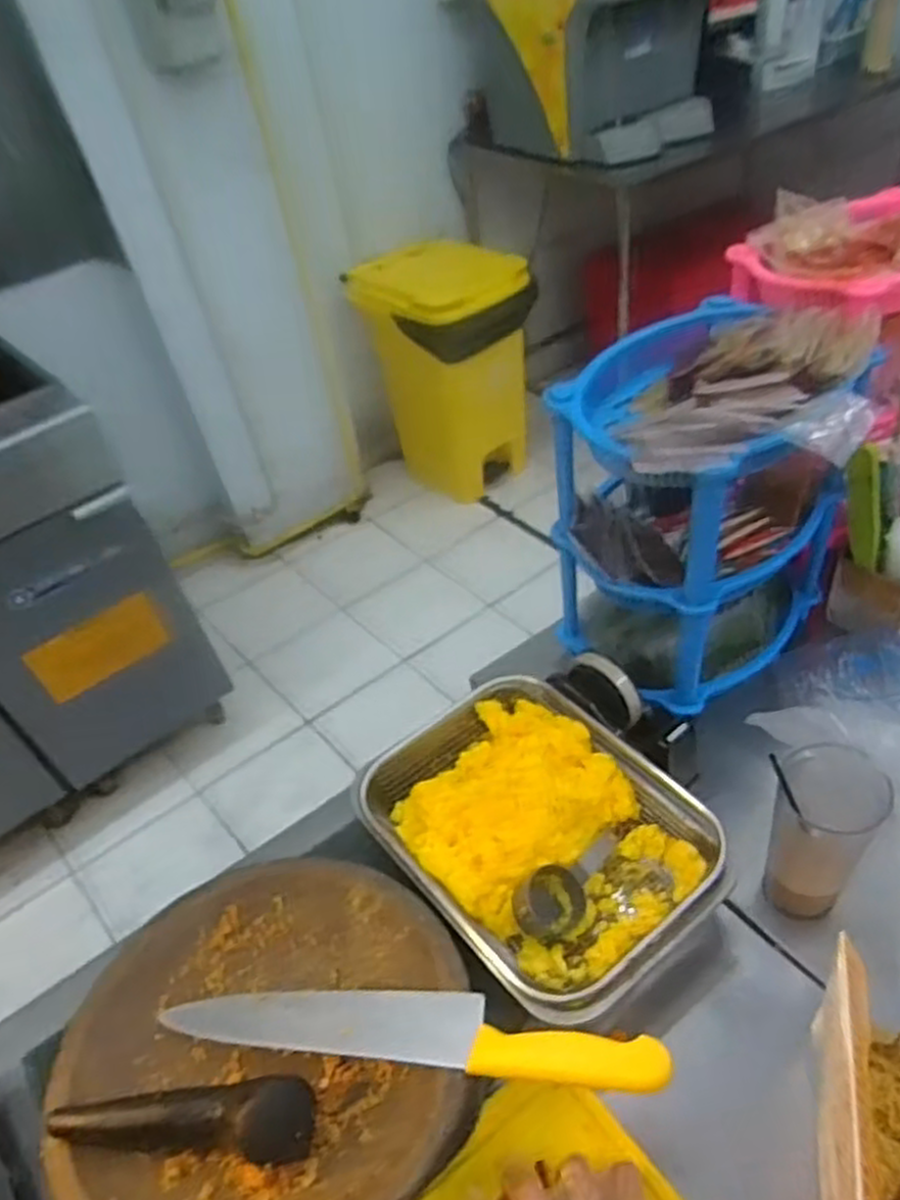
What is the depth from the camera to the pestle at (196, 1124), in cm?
54.4
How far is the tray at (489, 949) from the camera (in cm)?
70.4
